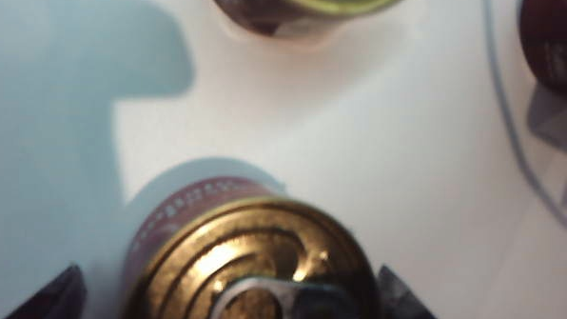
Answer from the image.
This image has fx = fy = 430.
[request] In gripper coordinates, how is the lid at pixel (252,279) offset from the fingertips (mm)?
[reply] 6 mm right, 7 mm up, 5 mm back
